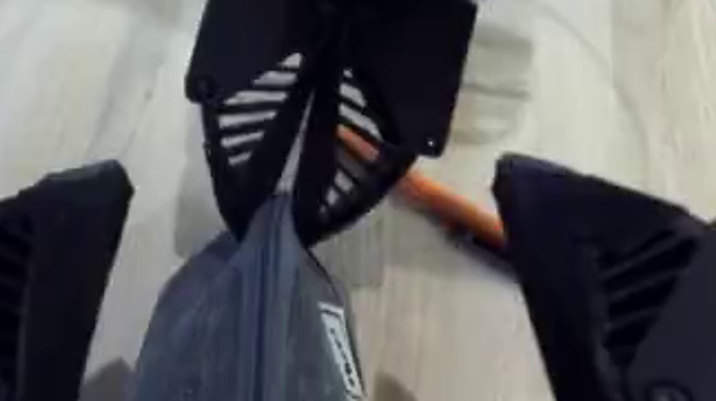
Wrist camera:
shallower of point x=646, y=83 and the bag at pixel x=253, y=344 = The bag at pixel x=253, y=344
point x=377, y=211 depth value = 14.3 inches
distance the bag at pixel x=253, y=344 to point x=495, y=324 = 5.9 inches
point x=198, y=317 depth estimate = 10.0 inches
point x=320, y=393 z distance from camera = 9.3 inches
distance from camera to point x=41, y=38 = 14.4 inches
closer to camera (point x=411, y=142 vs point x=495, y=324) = Point x=411, y=142
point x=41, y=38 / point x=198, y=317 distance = 7.3 inches
